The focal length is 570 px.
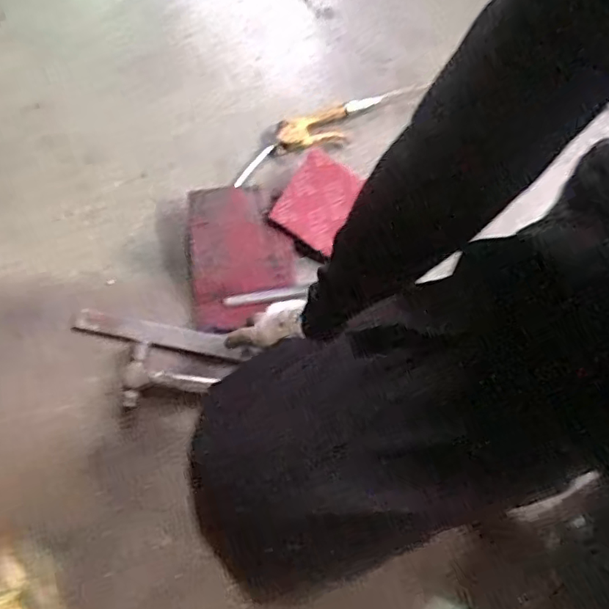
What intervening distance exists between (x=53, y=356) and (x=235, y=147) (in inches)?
16.64

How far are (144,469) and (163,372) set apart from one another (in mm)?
126

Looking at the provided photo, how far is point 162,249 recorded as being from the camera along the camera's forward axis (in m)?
0.84

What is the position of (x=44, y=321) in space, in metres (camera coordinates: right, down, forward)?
(-0.370, 0.025, 0.781)

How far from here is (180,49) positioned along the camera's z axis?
93.6 cm

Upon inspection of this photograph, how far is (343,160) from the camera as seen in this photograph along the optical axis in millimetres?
923

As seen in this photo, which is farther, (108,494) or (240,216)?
(240,216)

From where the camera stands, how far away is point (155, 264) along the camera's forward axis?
32.42 inches

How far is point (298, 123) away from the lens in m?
0.90

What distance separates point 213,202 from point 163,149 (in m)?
0.14

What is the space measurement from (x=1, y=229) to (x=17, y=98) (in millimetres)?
238

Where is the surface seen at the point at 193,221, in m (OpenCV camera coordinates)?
(-0.164, -0.121, 0.821)

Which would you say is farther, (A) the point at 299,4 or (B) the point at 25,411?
(A) the point at 299,4

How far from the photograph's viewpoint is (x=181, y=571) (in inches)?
27.85

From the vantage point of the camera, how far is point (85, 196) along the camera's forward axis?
2.815 ft

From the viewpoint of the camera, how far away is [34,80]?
2.944ft

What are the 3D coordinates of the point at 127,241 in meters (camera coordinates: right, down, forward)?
(-0.271, -0.097, 0.845)

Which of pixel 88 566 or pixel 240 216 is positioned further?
pixel 240 216

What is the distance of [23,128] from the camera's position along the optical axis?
87.3cm

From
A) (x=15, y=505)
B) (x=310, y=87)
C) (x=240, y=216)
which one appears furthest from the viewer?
(x=310, y=87)

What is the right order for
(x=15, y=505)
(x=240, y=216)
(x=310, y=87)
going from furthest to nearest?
(x=310, y=87) → (x=240, y=216) → (x=15, y=505)

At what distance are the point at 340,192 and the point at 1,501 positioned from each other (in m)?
0.61

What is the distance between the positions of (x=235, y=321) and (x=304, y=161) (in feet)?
0.90
